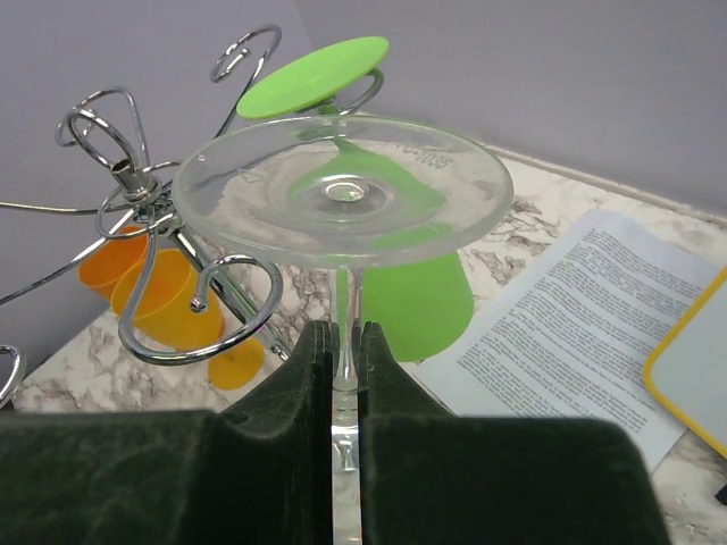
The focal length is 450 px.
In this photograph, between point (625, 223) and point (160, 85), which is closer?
point (625, 223)

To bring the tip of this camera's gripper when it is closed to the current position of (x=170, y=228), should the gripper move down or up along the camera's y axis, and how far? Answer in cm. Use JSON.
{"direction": "up", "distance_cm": 4.3}

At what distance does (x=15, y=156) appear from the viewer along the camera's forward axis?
0.55 meters

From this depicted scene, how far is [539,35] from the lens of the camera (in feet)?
1.62

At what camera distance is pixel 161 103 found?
64.6 cm

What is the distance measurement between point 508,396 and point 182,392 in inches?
14.90

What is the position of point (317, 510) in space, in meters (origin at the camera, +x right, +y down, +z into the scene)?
(-0.010, 0.046, 0.087)

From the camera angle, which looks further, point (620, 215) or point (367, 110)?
point (367, 110)

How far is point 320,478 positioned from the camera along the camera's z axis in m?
0.09

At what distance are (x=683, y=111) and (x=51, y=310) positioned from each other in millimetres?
846

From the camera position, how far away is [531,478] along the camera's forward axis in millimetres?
30

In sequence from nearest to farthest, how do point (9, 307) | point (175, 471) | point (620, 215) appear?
1. point (175, 471)
2. point (620, 215)
3. point (9, 307)

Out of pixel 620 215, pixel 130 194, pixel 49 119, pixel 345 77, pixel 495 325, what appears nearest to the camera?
pixel 345 77

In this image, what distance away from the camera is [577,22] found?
45.5cm

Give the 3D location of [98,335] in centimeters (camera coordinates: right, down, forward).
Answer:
(-39.1, 8.7, 64.1)

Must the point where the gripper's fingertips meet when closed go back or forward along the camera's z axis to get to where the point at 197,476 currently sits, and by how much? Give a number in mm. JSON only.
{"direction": "back", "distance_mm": 112}

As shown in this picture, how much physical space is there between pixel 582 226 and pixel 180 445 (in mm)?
561

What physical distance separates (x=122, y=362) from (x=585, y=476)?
2.198 ft

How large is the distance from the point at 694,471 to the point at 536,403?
12.7cm

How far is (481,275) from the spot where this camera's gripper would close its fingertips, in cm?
40.2

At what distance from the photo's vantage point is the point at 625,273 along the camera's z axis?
1.545ft

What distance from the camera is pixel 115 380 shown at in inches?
22.83

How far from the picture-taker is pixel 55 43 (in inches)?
20.90

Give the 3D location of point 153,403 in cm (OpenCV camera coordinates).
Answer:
(-26.0, 15.6, 54.0)

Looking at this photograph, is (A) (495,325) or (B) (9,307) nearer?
(A) (495,325)

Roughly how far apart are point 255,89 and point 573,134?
1.548 ft

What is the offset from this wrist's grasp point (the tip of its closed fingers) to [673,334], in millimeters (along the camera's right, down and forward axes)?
(258, 29, 214)
